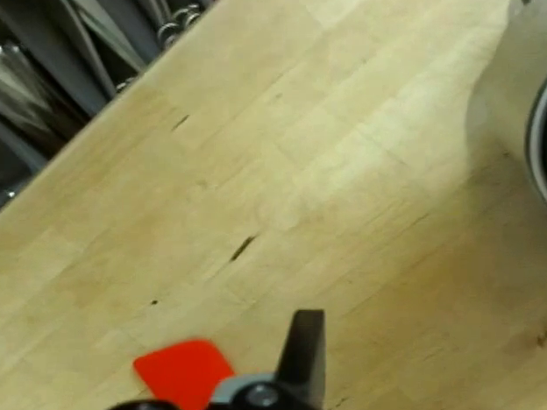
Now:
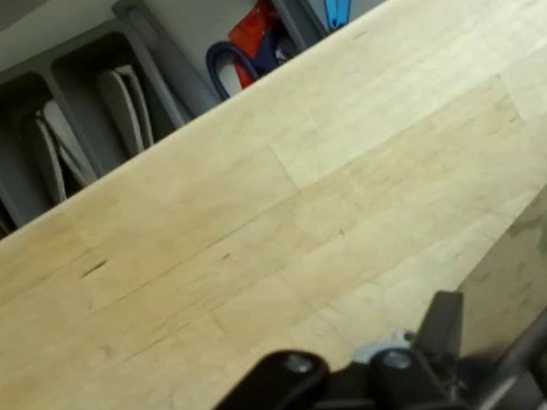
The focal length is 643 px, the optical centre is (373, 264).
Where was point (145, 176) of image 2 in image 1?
[206, 40]
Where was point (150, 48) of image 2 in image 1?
out of view
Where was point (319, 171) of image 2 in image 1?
[340, 14]
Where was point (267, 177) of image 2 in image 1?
[300, 26]
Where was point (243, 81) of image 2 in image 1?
out of view
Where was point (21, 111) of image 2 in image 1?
out of view
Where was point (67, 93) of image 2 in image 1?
out of view
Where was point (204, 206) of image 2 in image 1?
[255, 58]
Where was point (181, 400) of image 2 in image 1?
[265, 211]
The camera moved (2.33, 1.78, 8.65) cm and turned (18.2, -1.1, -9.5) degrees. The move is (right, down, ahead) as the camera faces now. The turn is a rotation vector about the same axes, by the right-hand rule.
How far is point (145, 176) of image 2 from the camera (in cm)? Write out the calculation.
In image 1: (206, 40)
Lens distortion: small
Corrected for the turn = (206, 40) rotated by (-18.2, 1.1, 9.5) degrees = (249, 231)
Shift in x = 249 - 145 = 104 px
Pixels from centre = 249 - 373 = -124 px
Depth = (focal length × move right - pixels from centre × move ahead) / shift = (643 × 2.33 - (-124) × 8.65) / 104 = (1498.19 - (-1072.6)) / 104 = 2570.79 / 104 = 24.7 cm
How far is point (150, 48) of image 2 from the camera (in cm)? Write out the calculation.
In image 1: out of view, so can't triangulate
Estimated depth ≈ 39.6 cm
